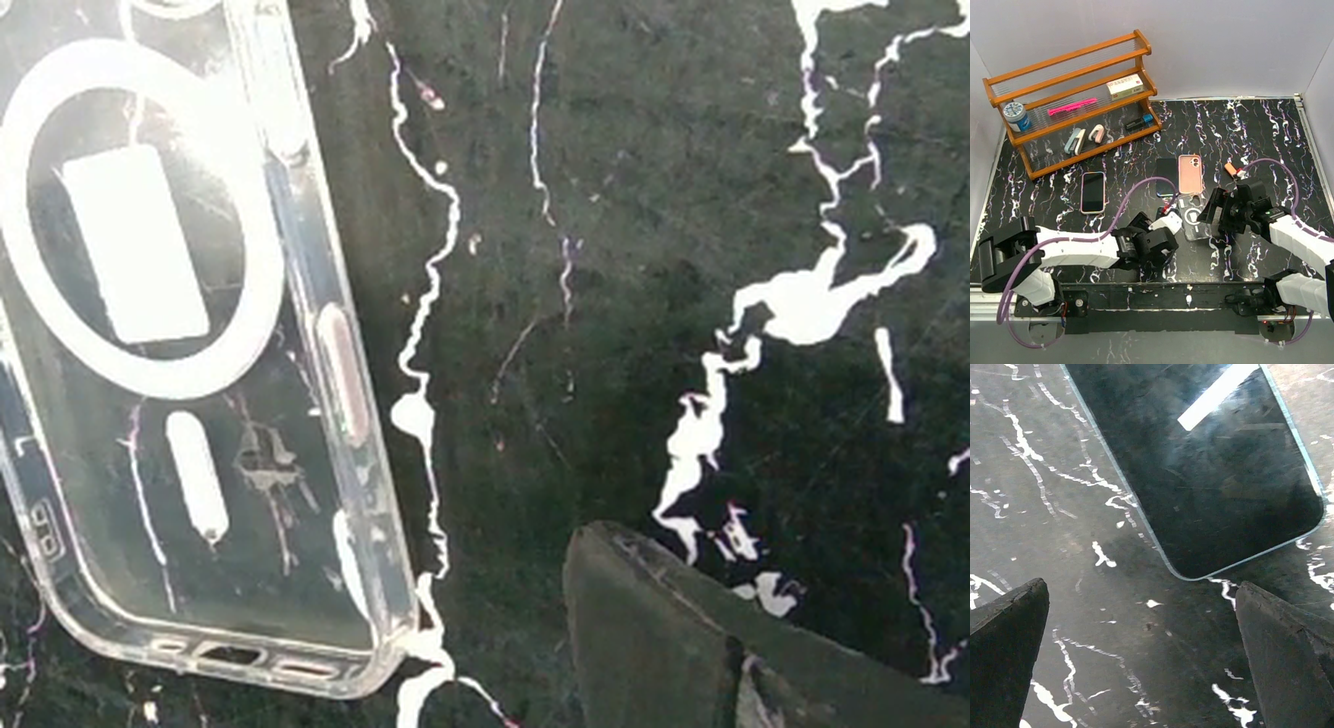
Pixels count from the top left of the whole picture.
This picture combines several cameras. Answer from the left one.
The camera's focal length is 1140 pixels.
- farthest of the spot at pixel 324,524 and the spot at pixel 480,285: spot at pixel 324,524
- lens-to-spot at pixel 435,648 distance (centimeters): 17.8
- the spot at pixel 77,548 range from camera (centimeters): 20.7
- the spot at pixel 532,282 minus the spot at pixel 760,707 depth (centimeters): 6.4
- measured distance the spot at pixel 324,524 to the spot at pixel 760,707 (centimeters): 10.2
- distance camera to the spot at pixel 456,221 (centimeters): 15.5
- d(the spot at pixel 435,648, the spot at pixel 77,548) (centimeters): 7.6
